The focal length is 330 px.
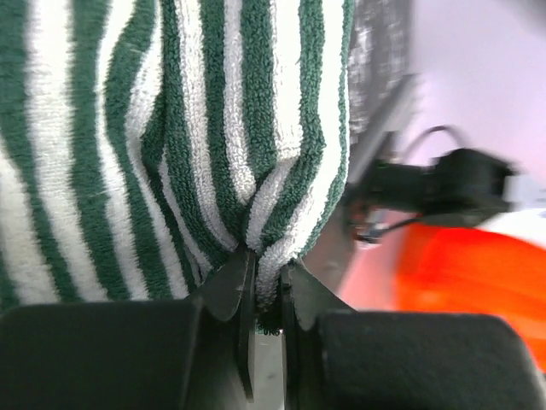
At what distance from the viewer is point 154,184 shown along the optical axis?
0.450 ft

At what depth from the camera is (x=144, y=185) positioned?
0.426 feet

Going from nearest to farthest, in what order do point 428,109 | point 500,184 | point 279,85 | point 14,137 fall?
point 14,137 < point 279,85 < point 500,184 < point 428,109

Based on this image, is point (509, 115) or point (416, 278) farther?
point (416, 278)

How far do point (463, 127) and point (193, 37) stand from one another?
67.1 centimetres

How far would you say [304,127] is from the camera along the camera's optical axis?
0.426 feet

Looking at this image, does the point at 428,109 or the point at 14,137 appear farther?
the point at 428,109

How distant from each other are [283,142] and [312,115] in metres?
0.016

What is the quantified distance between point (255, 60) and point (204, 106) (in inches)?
1.04

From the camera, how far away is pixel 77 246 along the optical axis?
0.383 ft

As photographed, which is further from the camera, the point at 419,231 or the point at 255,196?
the point at 419,231

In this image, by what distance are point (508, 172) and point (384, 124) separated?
16.6 centimetres

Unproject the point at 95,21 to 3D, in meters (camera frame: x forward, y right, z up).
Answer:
(0.109, -0.059, 0.062)

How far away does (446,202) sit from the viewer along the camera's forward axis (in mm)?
375

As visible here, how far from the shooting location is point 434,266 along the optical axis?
27.40 inches

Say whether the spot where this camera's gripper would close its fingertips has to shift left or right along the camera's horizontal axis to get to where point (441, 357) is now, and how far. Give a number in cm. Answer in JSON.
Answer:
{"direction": "right", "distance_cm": 1.8}

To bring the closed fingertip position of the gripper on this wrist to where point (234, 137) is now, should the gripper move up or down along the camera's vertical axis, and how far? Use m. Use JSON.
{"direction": "up", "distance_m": 0.047}

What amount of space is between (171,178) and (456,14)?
617mm

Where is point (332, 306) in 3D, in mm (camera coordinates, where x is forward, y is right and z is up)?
(79, 14, -23)

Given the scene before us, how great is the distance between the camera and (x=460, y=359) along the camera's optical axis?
31mm

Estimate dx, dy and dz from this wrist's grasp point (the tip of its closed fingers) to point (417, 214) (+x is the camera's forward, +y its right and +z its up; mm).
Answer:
(262, 180, 11)

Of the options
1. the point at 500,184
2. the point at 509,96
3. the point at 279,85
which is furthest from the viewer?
the point at 509,96

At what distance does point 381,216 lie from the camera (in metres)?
0.475

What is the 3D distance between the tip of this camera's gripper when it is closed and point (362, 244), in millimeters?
337

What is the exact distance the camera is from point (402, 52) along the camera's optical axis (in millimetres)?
501

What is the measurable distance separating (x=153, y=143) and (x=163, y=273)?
5.5 cm

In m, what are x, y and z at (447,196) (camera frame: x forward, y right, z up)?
(0.368, 0.193, 0.014)
